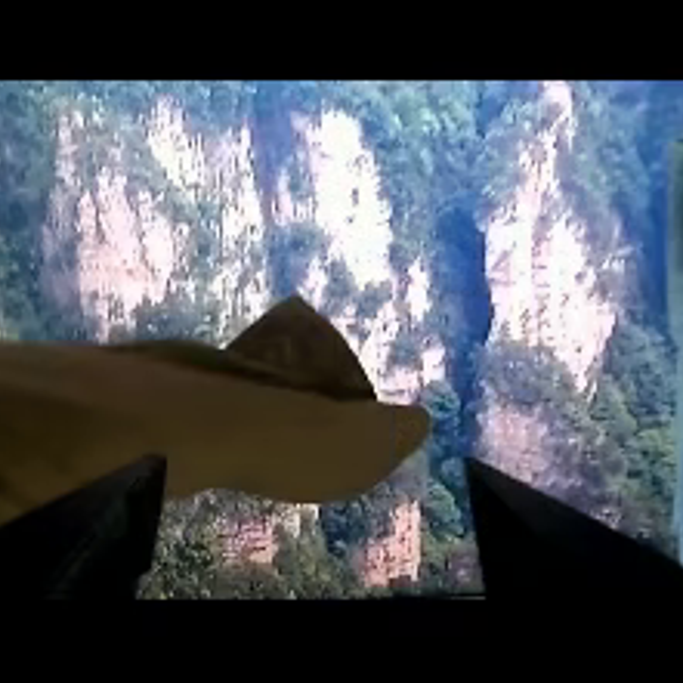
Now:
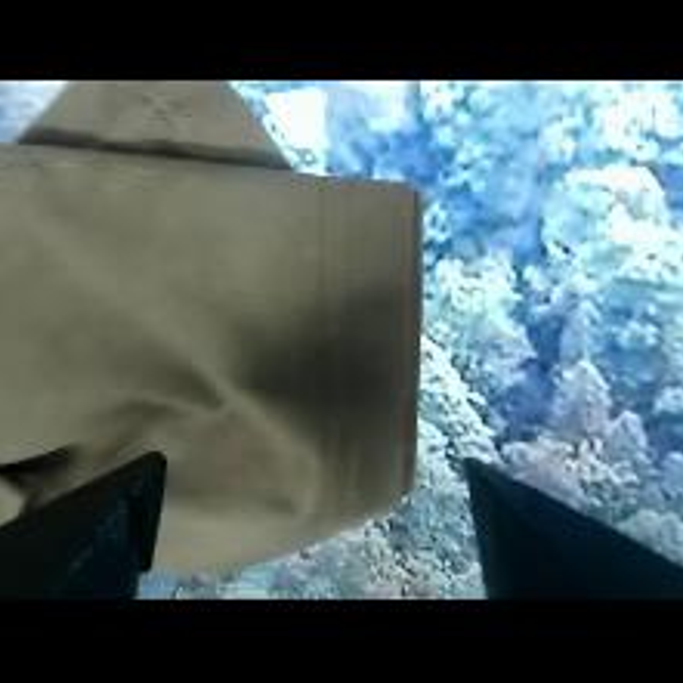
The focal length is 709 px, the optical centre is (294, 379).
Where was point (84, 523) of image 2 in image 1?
on the gripper
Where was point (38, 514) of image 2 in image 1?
on the gripper
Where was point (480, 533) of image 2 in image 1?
on the gripper
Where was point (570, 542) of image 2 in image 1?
on the gripper
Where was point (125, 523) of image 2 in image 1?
on the gripper
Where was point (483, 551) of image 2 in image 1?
on the gripper
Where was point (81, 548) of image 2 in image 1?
on the gripper
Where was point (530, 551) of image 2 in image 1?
on the gripper
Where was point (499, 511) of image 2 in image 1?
on the gripper
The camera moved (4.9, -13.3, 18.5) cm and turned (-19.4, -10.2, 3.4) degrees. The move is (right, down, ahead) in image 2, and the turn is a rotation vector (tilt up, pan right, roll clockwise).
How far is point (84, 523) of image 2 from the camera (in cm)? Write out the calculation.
In image 1: it moves with the camera, so can't triangulate
Depth: about 12.0 cm
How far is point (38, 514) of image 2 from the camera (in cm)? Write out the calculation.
In image 1: it moves with the camera, so can't triangulate
Depth: about 12.2 cm
